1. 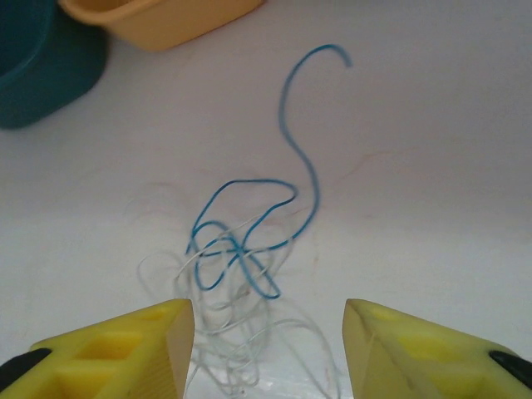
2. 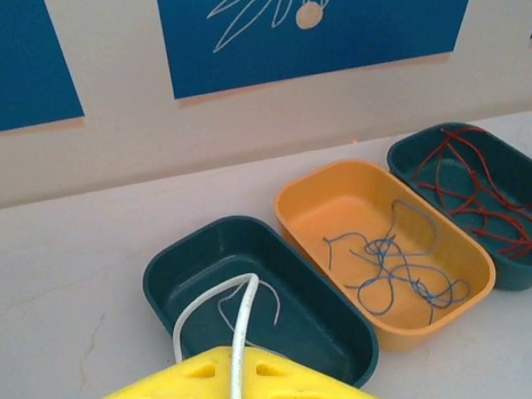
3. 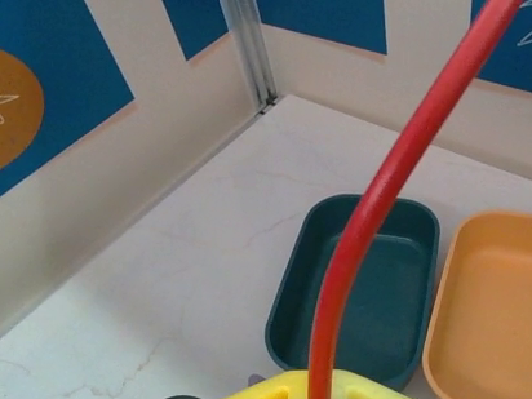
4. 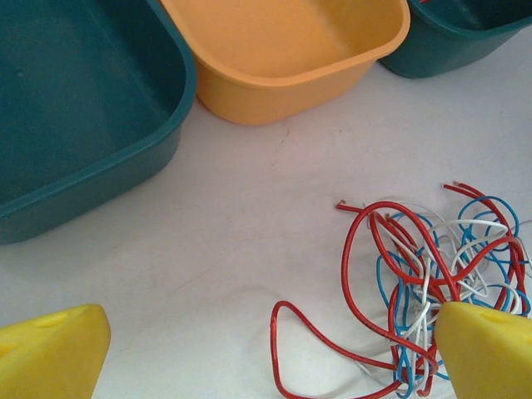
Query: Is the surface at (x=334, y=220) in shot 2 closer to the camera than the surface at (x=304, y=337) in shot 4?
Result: no
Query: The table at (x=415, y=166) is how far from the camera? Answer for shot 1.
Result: approx. 20.9 centimetres
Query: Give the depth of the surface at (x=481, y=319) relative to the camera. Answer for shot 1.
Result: approx. 19.0 centimetres
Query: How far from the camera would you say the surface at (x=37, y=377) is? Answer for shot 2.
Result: approx. 46.7 centimetres
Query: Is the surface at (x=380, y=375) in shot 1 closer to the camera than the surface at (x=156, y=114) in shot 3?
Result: yes
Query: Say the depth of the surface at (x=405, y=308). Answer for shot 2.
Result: approx. 52.5 centimetres
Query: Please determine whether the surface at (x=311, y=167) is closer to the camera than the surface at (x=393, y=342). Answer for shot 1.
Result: no
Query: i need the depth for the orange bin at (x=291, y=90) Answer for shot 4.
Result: approx. 19.8 centimetres
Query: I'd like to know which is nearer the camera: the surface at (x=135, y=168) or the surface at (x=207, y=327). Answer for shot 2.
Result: the surface at (x=207, y=327)
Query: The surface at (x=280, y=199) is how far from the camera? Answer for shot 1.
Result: approx. 23.2 centimetres
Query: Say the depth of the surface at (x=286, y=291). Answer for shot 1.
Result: approx. 22.4 centimetres
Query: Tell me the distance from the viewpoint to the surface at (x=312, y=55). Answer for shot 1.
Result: approx. 23.6 centimetres
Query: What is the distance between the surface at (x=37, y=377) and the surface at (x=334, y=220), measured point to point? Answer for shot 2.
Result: approx. 40.7 centimetres
